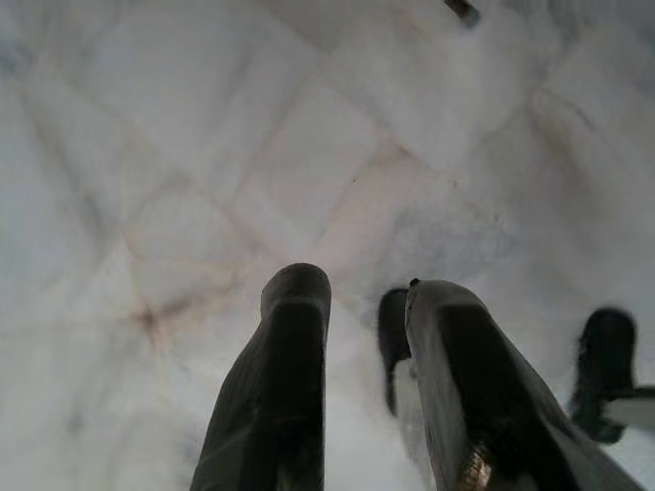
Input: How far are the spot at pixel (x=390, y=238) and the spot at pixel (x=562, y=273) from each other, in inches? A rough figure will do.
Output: 10
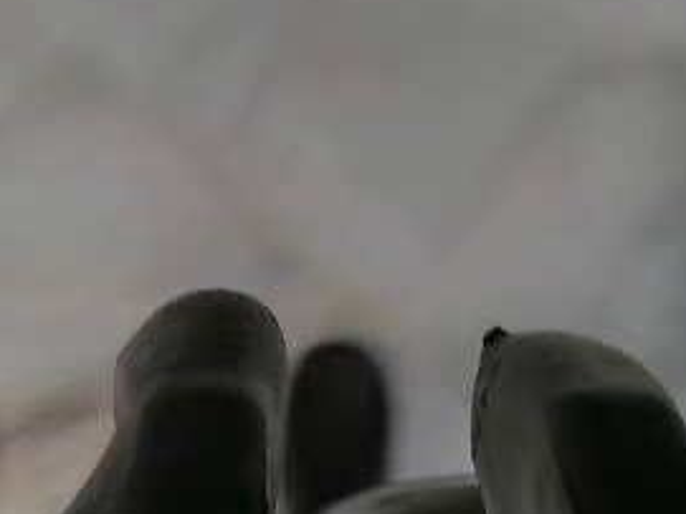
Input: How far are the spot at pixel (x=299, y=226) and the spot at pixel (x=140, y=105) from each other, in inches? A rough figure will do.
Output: 5
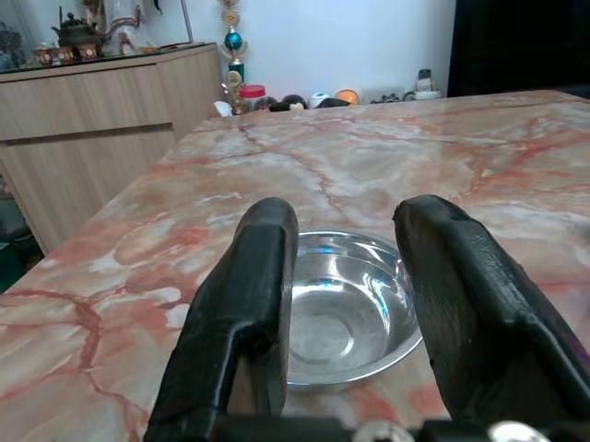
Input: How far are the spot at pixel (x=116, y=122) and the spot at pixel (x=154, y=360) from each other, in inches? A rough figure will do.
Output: 36
